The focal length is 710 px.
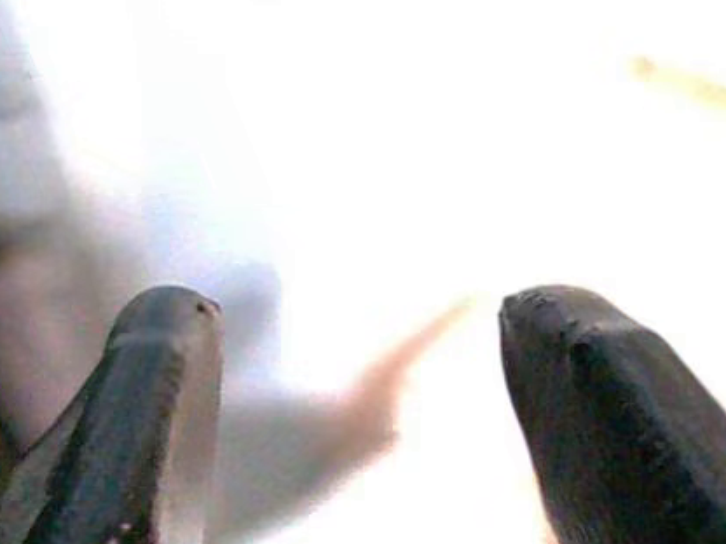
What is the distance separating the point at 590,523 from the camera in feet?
0.252

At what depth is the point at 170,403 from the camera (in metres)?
0.068

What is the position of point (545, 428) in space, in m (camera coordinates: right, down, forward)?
(0.022, 0.019, 0.087)

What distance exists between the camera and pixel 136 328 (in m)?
0.078

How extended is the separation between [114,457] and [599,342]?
0.050 meters

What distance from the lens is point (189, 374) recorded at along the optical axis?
0.074 metres

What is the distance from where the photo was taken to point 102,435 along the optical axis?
62 mm

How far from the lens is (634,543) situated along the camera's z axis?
0.226 feet

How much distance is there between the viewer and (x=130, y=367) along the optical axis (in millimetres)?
71

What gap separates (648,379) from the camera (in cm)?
7.0

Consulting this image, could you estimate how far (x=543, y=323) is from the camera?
0.087 meters

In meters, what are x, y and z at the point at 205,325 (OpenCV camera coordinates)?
(-0.020, 0.007, 0.088)

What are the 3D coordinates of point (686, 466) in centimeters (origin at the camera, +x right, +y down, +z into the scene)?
(2.7, 1.6, 6.2)
